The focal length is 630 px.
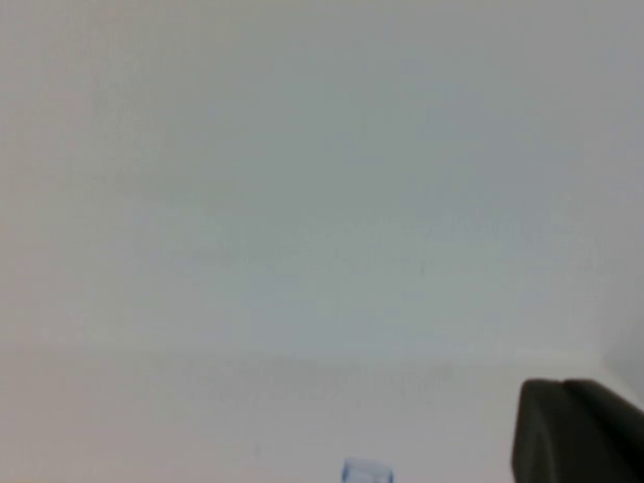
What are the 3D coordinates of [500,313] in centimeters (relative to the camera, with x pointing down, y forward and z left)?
(7.2, 63.7, -17.8)

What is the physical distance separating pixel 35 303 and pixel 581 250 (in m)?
0.524

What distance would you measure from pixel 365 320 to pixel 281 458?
0.183 metres

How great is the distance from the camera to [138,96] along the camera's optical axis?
52.9 centimetres

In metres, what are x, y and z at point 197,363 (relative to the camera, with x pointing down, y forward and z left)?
(0.115, 0.594, 0.118)

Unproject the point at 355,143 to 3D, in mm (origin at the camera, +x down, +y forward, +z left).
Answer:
(-86, 555, -30)

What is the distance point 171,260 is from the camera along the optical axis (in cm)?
59.2

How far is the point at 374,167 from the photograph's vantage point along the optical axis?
1.855 ft

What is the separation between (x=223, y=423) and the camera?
52.0cm

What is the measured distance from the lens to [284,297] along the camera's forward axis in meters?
0.615

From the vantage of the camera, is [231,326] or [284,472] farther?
[231,326]

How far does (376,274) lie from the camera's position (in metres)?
0.610

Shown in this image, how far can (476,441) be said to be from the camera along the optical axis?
534 millimetres

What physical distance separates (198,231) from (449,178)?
0.767 ft

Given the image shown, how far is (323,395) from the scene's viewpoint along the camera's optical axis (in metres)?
0.568

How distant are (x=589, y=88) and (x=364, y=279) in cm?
25.8

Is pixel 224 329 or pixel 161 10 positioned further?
pixel 224 329

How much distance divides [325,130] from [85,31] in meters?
0.209

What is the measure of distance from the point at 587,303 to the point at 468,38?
0.292m

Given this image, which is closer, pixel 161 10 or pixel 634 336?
pixel 161 10

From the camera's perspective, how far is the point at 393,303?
2.050 feet
